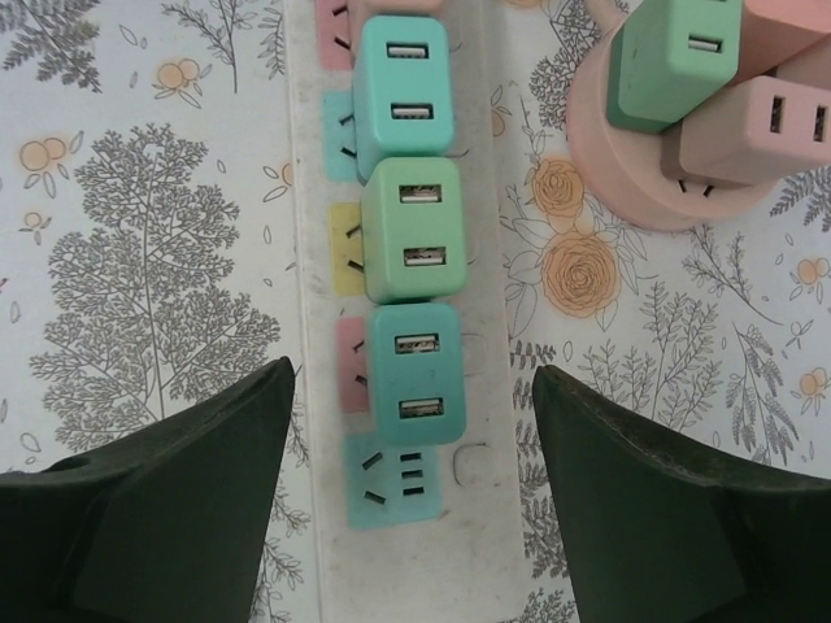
If a loop walks image rows from top to bottom, which of the light green plug at (413, 227) or the white power strip does it hit first?
=> the light green plug
To push the pink round hub away from the gripper, which side of it should your hand go on, left or right, as seen from the camera?
=> left
If the image were flipped left-to-right, on which side of the pink round hub would the light green plug at (413, 227) be, right or left?
=> right
Trimming the image from the bottom edge upward, which of the pink round hub or the white power strip stays visible longer?
=> the pink round hub
To get the pink round hub sharp after focusing on the light green plug at (413, 227), would the focus have to move closer in?
=> no
Suppose a haze effect is added that grows stronger toward the top of the picture; which of the teal plug at (416, 377) or the pink round hub looks hazier?
=> the pink round hub
